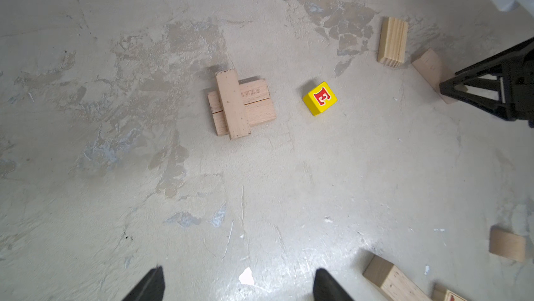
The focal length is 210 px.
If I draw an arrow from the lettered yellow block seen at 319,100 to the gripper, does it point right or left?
left

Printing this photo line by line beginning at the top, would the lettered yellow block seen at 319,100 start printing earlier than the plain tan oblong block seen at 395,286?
yes

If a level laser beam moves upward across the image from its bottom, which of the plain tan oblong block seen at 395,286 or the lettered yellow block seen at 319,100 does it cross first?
the plain tan oblong block

